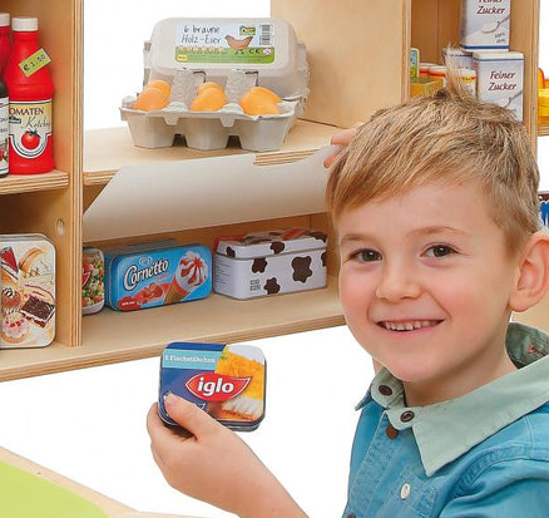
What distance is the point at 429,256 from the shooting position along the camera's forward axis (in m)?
3.69

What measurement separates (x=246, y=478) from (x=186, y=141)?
2.51m

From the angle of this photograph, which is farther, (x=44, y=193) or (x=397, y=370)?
(x=44, y=193)

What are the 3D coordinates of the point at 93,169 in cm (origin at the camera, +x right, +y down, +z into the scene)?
(-35, -17, 572)

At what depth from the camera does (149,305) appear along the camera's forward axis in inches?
245

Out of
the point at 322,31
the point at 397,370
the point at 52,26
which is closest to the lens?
the point at 397,370

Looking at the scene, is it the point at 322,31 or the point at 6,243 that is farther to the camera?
the point at 322,31

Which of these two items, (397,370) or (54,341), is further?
(54,341)

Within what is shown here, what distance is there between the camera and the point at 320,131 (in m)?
6.53

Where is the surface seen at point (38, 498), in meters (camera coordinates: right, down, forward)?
(-0.35, 0.36, 4.35)

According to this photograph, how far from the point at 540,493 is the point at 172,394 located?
0.68 metres

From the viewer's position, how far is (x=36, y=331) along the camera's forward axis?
566 centimetres

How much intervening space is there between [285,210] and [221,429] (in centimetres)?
255

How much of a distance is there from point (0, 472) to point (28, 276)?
112 centimetres

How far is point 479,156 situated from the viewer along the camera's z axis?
12.2 feet

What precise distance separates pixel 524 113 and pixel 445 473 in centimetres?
301

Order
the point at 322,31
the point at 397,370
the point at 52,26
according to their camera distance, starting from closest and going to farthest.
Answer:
the point at 397,370
the point at 52,26
the point at 322,31

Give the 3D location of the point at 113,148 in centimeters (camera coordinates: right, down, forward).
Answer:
(-34, -23, 612)

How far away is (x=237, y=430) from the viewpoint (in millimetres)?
4265

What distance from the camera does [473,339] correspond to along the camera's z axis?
3.73m

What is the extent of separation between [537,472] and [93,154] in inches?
104

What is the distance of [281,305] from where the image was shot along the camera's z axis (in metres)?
6.30

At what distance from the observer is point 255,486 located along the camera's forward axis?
3.74 m
